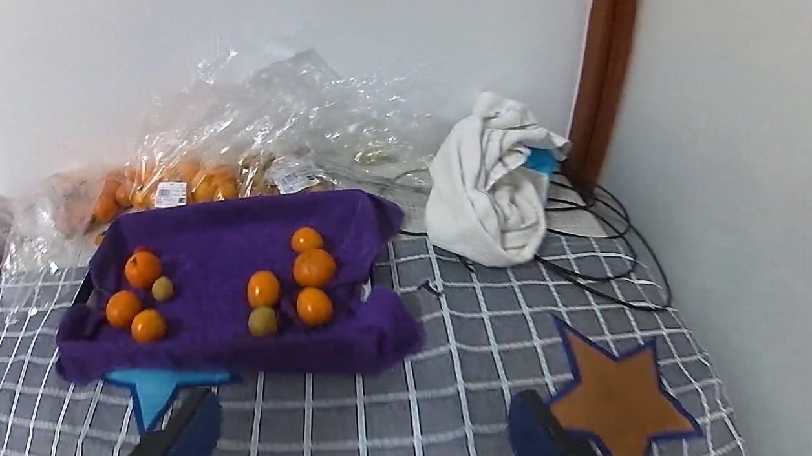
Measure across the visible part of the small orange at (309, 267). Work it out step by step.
True size ≈ 4.1 cm
Endpoints: (293, 267), (335, 267)
Size in the image = 335 - 293 = 42 px
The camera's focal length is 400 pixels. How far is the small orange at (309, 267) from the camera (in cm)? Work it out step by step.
Distance from the camera = focal length · true size / size in the image = 400 · 4.1 / 42 = 39.0 cm
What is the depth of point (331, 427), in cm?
30.0
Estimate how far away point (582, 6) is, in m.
0.424
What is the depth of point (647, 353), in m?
0.327
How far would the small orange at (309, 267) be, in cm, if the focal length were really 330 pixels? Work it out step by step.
Distance from the camera = focal length · true size / size in the image = 330 · 4.1 / 42 = 32.2 cm
